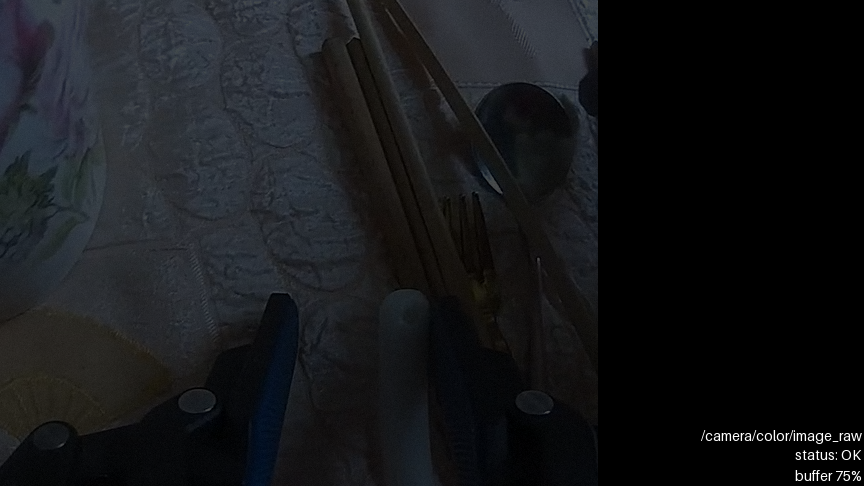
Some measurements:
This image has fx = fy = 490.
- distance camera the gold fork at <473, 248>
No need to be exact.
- Roughly 14 centimeters
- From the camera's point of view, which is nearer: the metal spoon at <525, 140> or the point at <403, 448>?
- The point at <403, 448>
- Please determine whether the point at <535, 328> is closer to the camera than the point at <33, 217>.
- Nope
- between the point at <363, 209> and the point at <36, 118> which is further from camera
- The point at <363, 209>
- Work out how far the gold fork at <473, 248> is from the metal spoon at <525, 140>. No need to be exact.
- Roughly 4 centimeters
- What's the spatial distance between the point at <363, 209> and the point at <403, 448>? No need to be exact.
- Roughly 7 centimeters
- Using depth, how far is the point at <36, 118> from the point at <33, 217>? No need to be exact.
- Roughly 3 centimeters
